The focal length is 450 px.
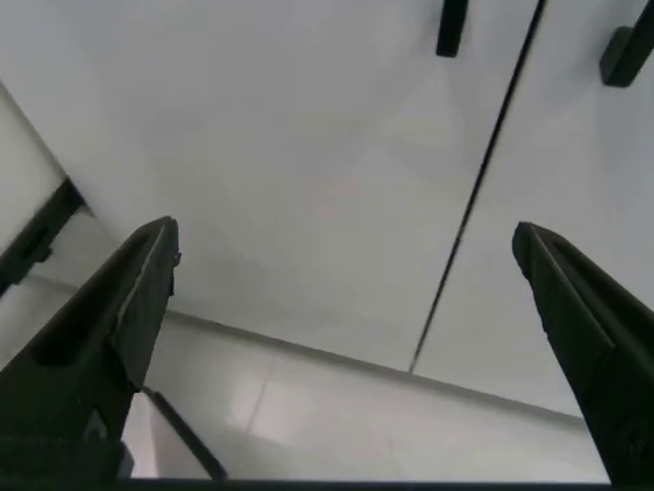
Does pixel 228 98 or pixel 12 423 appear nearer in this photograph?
pixel 12 423

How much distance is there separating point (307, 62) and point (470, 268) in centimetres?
22.8

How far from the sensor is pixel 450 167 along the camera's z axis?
320 millimetres

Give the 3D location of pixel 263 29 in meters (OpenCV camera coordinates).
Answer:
(-0.039, -0.134, 0.275)

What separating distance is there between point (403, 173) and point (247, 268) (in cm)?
24.5

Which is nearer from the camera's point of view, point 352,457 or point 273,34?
point 273,34

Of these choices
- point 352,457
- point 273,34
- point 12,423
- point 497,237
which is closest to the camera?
point 12,423

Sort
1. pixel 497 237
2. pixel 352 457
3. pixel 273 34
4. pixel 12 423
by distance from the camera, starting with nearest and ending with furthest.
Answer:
pixel 12 423, pixel 273 34, pixel 497 237, pixel 352 457

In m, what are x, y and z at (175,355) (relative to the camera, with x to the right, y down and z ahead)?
(-0.257, 0.185, 0.748)

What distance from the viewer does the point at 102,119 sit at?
0.376 meters

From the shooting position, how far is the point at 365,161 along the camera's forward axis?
1.111ft

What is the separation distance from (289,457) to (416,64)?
57.7cm

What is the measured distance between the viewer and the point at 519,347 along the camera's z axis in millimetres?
484

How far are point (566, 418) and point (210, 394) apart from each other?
533 millimetres

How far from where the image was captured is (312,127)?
32.6 centimetres

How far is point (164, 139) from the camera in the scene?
1.239ft

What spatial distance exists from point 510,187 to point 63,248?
1.895ft

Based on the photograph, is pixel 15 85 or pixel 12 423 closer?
pixel 12 423

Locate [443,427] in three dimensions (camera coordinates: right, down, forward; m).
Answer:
(0.169, 0.265, 0.655)

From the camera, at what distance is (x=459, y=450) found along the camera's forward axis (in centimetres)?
63.7

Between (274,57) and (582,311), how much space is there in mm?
252

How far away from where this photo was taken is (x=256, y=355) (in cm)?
73.5

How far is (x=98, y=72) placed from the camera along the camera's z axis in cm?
33.4
